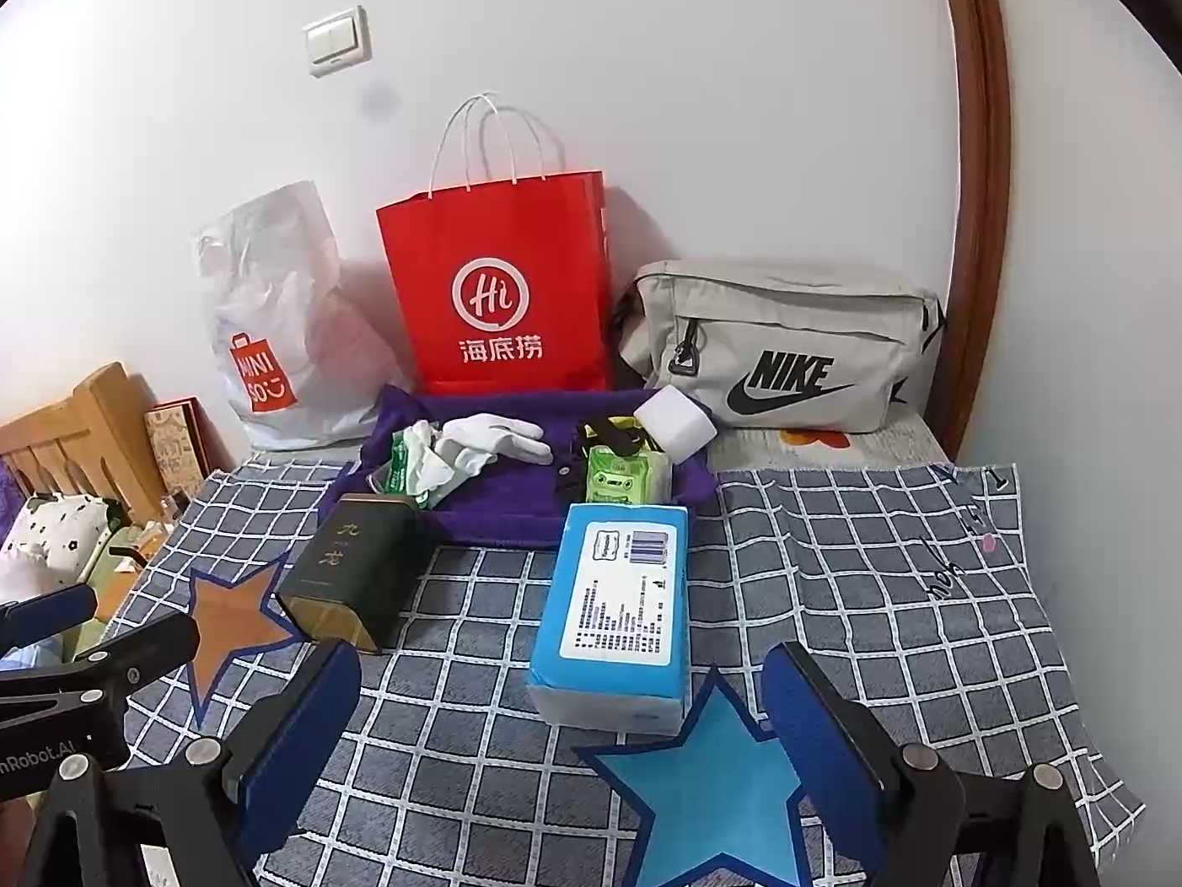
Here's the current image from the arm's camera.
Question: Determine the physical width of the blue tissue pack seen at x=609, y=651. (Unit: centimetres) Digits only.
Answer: 8.8

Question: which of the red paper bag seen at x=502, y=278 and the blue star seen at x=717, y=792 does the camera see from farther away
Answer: red paper bag

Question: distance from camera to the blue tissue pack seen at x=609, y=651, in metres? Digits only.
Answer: 0.289

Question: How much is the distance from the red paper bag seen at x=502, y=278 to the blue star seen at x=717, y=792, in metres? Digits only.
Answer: 0.496

